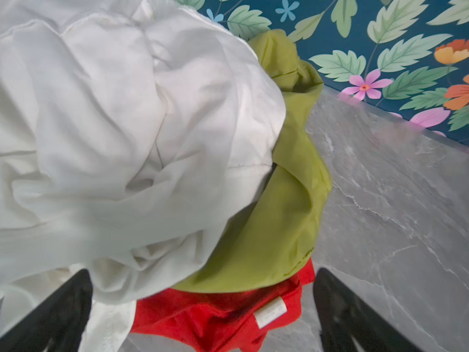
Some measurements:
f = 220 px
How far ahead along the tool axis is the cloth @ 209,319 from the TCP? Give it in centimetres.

3.9

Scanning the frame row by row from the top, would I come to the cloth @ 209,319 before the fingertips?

no

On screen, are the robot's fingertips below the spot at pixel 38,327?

no

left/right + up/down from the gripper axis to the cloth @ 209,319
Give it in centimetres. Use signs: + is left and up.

(-0.5, -9.7)

